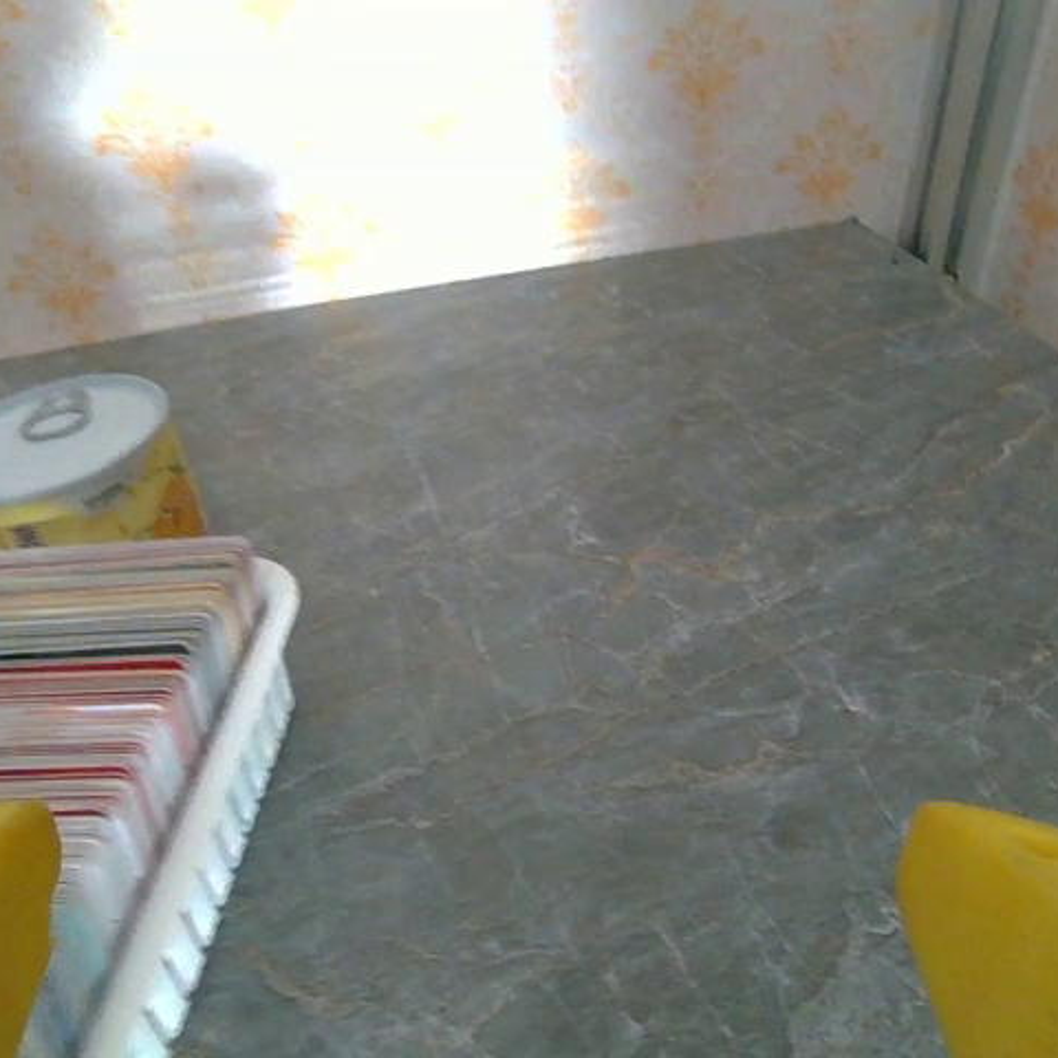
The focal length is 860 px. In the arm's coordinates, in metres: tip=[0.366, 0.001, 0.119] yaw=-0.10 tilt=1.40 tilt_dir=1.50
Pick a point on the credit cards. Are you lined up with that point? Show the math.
Credit cards: at (45, 662)
Going straight down, the gripper lands: below the image
Gap right in the image: about -0.106 m
Gap up in the image: about 0.082 m
Image right, in the arm's axes = (cos(yaw), sin(yaw)) = (cos(-0.10), sin(-0.10)) = (0.995, -0.100)
Image up, in the arm's axes = (-sin(yaw), cos(yaw)) = (0.100, 0.995)
Move = gap right * image right + gap up * image up = -0.106 * (0.995, -0.100) + 0.082 * (0.100, 0.995) = (-0.097, 0.092) m
Target = tip + move = (0.366, 0.001) + (-0.097, 0.092) = (0.269, 0.093) m
Length of the move = sqrt((-0.097)^2 + 0.092^2) = 0.134 m
Lined up (within 0.02 m)? 0.134 >= 0.02, so no
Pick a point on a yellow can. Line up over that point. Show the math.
Yellow can: at (54, 463)
Going straight down, the gripper lands: below the image
Gap right in the image: about -0.135 m
Gap up in the image: about 0.162 m
Image right, in the arm's axes = (cos(yaw), sin(yaw)) = (cos(-0.10), sin(-0.10)) = (0.995, -0.100)
Image up, in the arm's axes = (-sin(yaw), cos(yaw)) = (0.100, 0.995)
Move = gap right * image right + gap up * image up = -0.135 * (0.995, -0.100) + 0.162 * (0.100, 0.995) = (-0.118, 0.175) m
Target = tip + move = (0.366, 0.001) + (-0.118, 0.175) = (0.248, 0.176) m
Length of the move = sqrt((-0.118)^2 + 0.175^2) = 0.211 m
Lined up before the move (within 0.02 m)? 0.211 >= 0.02, so no
